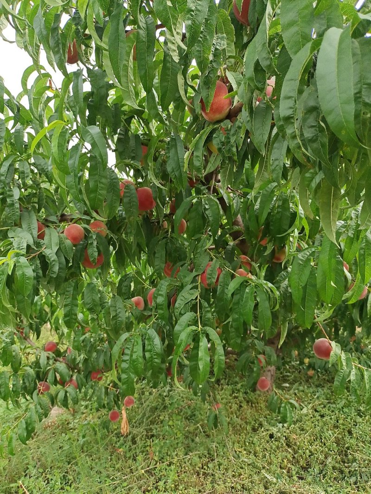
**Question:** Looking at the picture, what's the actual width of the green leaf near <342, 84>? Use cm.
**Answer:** 4.6

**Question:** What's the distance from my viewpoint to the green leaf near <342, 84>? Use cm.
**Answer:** 49.2

